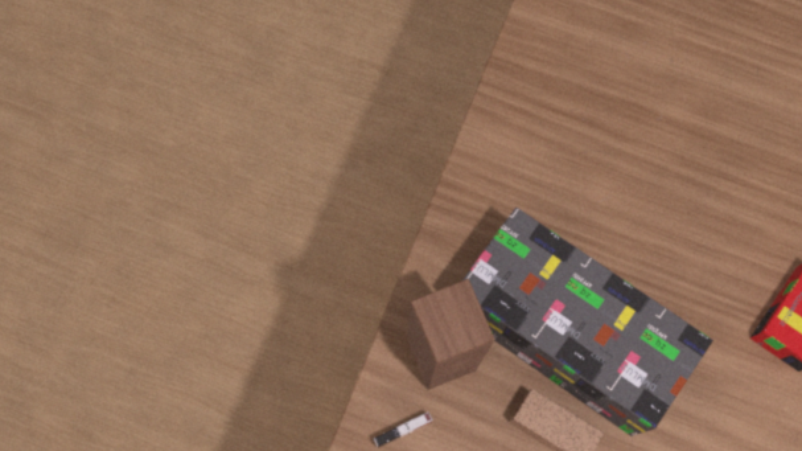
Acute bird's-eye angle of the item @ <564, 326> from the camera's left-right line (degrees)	36 deg
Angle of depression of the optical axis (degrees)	72 deg
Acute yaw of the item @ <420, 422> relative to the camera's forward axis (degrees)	62 deg
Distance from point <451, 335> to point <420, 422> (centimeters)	14 centimeters
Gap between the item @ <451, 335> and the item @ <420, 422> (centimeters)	2 centimeters
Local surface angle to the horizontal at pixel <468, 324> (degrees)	0 deg
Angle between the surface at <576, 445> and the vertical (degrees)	90 deg
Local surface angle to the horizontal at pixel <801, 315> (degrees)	0 deg
